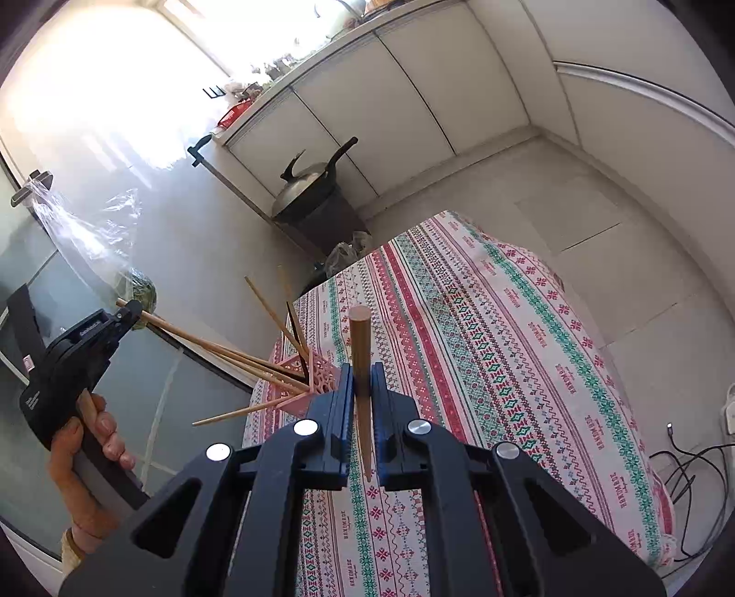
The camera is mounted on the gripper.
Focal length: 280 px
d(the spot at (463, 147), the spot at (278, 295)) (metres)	0.99
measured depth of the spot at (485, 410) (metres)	0.29
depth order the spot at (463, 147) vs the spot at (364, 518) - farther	spot at (463, 147)
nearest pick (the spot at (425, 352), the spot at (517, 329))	spot at (517, 329)
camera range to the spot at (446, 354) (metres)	0.37
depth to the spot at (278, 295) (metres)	1.03
